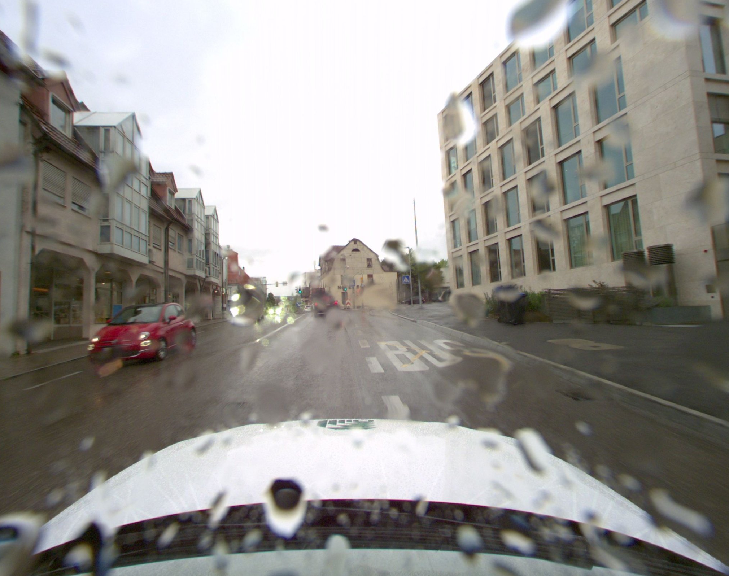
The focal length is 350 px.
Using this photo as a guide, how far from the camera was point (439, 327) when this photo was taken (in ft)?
43.8

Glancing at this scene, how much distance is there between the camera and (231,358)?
8134 millimetres

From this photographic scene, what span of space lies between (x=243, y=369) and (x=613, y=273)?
20.9m

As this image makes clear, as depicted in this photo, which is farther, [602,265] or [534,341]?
[602,265]

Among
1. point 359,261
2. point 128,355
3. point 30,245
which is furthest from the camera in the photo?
point 359,261

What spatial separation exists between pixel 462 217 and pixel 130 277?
28242 mm

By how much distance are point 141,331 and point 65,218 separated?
23.2ft

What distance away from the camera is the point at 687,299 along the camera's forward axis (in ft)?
55.4

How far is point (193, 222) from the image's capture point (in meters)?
23.9

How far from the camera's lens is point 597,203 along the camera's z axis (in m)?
21.0

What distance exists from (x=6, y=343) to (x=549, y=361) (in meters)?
14.0

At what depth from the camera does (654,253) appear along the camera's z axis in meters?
16.9

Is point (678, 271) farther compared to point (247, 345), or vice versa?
point (678, 271)

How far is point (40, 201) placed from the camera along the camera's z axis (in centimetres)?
1078

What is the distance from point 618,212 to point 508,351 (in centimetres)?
1695

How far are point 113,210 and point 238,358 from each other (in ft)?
34.7

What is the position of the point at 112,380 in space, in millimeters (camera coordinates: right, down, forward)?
(-6152, 2228, 8093)

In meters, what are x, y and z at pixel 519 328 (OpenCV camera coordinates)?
(4.68, 1.21, 11.09)

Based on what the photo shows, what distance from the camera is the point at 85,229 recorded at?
13.0 m

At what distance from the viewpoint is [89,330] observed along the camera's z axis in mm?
13164

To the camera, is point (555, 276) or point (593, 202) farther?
point (555, 276)

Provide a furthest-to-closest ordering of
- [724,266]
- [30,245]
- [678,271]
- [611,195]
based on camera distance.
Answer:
[611,195] → [678,271] → [724,266] → [30,245]

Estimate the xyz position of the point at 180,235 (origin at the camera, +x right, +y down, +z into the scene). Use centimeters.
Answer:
(-1256, -350, 2286)
